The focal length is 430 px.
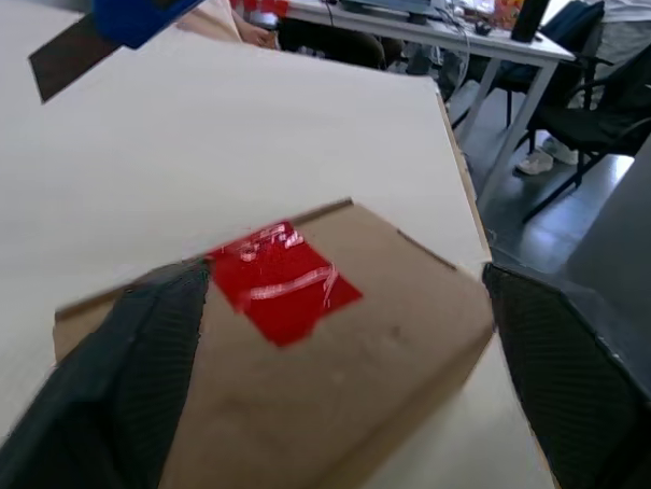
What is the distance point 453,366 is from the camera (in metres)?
0.138

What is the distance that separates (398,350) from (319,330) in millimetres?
26

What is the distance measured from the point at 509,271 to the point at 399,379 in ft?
0.170

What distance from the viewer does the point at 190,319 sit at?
87mm

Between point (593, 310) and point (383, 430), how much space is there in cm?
6.9

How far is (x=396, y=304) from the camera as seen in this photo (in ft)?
0.500

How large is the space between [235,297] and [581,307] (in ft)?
0.348

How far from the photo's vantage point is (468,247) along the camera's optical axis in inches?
11.61

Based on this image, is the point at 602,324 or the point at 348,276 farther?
the point at 348,276

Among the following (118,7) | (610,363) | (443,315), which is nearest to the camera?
(610,363)

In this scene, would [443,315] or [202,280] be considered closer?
[202,280]

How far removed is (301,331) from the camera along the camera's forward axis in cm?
13.8

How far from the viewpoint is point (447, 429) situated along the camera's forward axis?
0.172 meters

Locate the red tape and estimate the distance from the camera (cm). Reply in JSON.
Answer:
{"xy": [282, 279], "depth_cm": 15.6}

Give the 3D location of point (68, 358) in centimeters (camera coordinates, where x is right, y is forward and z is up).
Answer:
(-3.7, 6.0, -1.6)

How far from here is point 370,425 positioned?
114mm

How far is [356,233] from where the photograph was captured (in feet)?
0.611

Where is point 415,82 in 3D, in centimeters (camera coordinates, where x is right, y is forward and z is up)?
(12.9, 61.0, 23.3)
